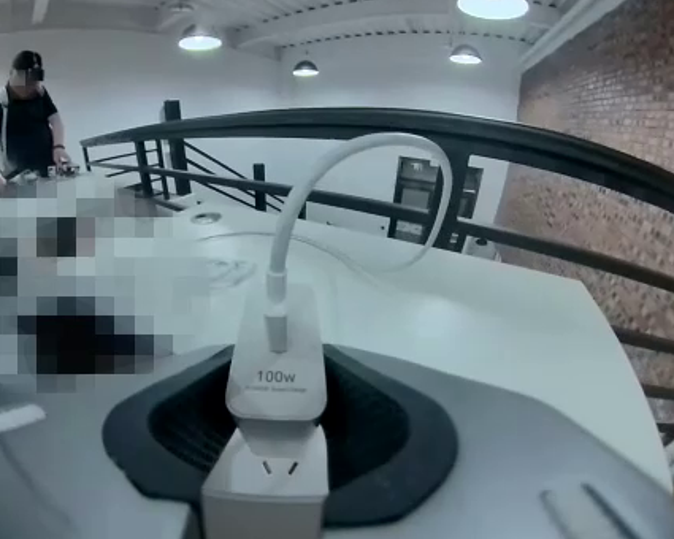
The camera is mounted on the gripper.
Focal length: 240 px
depth margin the surface at (278, 99) over the surface at (398, 338): 4.31 m
depth reading for the surface at (490, 81): 3.31 m
the surface at (130, 68) distance from lens: 1.88 m
depth at the surface at (363, 95): 4.16 m
the surface at (160, 59) depth (from camera): 2.17 m
depth at the surface at (455, 32): 2.97 m
the surface at (398, 338) → the surface at (160, 59) length: 4.67 m
